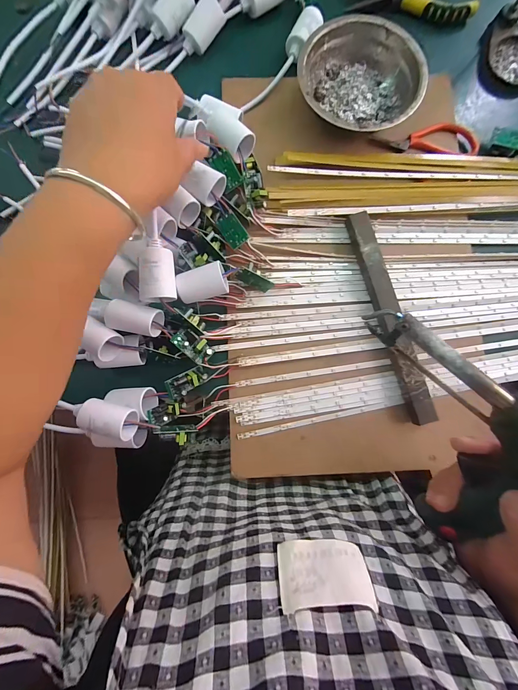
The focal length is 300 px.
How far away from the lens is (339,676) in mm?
151

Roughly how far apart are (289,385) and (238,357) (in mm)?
58

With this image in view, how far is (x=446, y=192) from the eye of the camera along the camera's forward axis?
316mm

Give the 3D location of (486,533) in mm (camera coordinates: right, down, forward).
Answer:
(175, 145, 227)

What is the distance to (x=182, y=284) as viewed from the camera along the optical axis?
0.27 metres

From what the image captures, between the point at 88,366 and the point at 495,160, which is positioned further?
the point at 495,160

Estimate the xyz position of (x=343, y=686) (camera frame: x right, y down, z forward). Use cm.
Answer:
(4.2, 17.1, 14.8)

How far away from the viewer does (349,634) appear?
0.539ft

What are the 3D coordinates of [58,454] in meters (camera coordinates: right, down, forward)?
(-0.651, 0.355, 0.959)

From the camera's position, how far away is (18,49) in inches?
12.95

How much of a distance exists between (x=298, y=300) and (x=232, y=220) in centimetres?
10.4

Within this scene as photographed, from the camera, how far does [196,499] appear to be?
27.5 centimetres

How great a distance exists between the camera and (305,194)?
0.31 metres

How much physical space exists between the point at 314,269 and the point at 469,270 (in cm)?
16.6

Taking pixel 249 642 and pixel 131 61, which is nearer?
pixel 249 642

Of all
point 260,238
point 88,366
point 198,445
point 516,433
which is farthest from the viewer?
point 198,445

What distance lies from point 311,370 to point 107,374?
204 mm

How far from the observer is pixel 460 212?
31.6 cm

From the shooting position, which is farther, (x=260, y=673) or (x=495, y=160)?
(x=495, y=160)

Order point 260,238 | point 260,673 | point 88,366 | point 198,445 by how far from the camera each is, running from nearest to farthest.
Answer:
point 260,673 → point 88,366 → point 260,238 → point 198,445

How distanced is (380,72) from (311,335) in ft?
0.99

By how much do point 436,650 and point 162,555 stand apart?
0.17 m

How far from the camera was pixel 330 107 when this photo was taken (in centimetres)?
32.0
